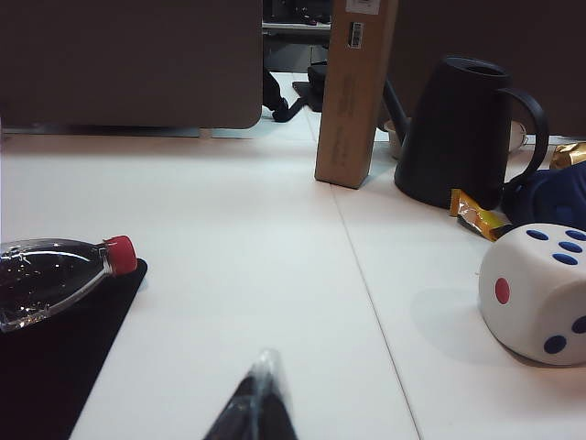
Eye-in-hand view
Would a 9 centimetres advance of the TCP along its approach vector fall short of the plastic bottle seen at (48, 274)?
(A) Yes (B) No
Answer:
A
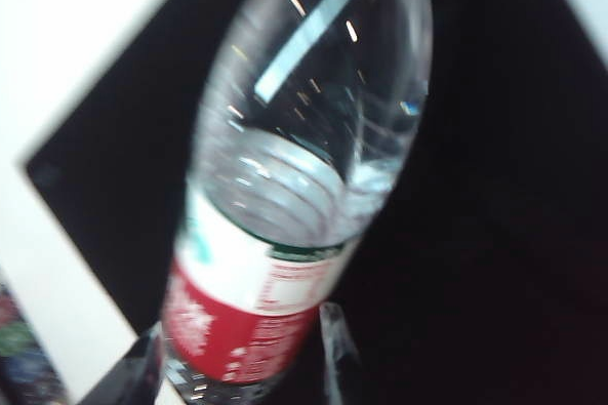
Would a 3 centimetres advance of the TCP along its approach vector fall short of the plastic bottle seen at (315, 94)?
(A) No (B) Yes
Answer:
B
